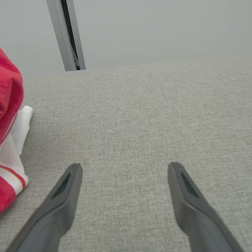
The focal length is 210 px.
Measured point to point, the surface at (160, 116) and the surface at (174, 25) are 46.0 centimeters apart.
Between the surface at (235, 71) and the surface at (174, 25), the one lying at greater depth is the surface at (174, 25).
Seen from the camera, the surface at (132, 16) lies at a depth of 58.4 centimeters.
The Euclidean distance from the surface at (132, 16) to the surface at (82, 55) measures 18.0 centimeters.
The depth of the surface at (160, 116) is 24.1 centimeters.
